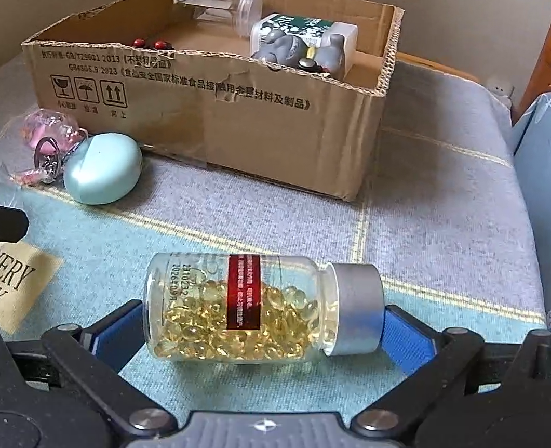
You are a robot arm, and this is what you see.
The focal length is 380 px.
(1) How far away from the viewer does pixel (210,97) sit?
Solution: The camera is 209 millimetres from pixel (210,97).
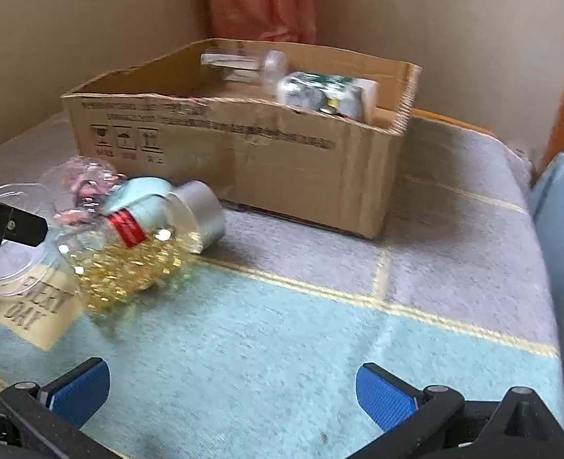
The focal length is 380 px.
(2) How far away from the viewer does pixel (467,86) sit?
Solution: The camera is 966 millimetres from pixel (467,86).
